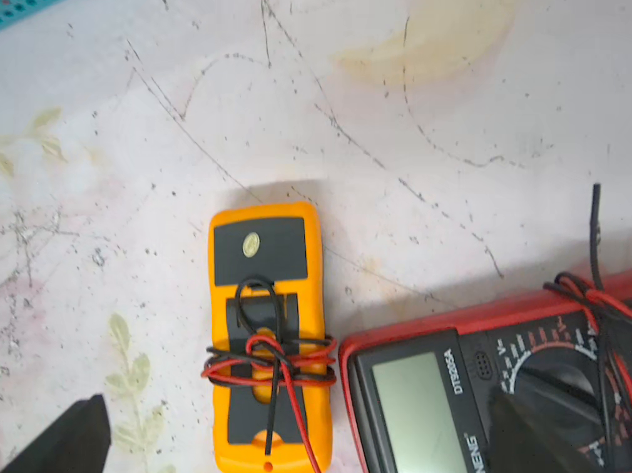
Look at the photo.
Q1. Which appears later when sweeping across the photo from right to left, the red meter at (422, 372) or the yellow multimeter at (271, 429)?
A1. the yellow multimeter

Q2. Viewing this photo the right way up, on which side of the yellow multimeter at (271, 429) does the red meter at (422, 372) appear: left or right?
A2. right

